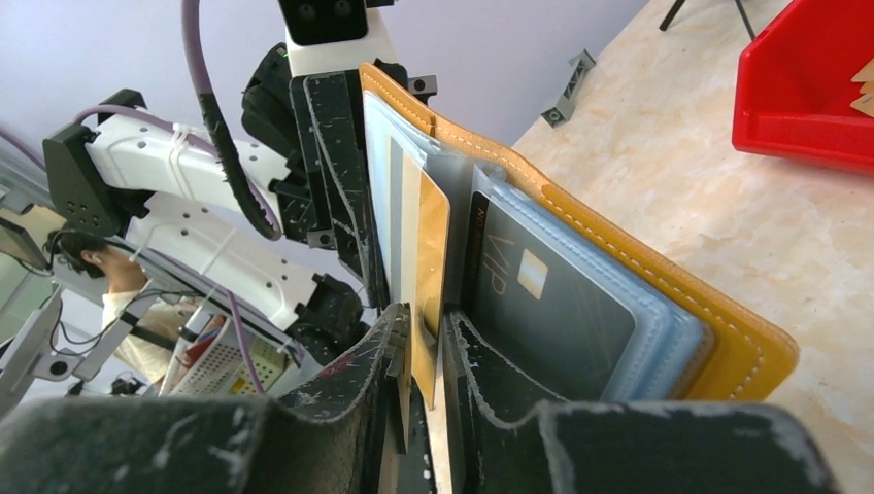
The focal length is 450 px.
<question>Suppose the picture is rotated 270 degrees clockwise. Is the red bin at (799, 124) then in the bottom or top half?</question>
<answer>top</answer>
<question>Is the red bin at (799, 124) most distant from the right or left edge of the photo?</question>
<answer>left</answer>
